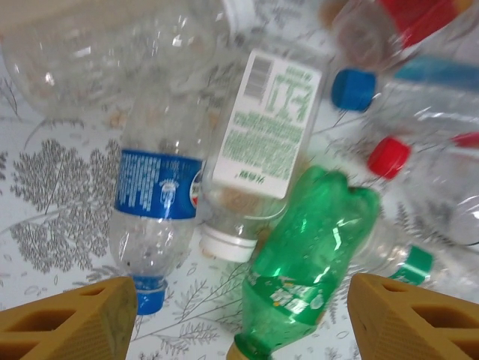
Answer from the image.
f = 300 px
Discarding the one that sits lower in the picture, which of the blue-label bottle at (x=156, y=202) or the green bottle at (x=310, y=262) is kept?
the blue-label bottle
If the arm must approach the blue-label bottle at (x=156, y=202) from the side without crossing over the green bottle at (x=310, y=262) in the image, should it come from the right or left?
left
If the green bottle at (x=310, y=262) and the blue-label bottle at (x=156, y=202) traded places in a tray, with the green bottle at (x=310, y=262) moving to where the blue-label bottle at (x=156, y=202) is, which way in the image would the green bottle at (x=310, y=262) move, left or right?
left
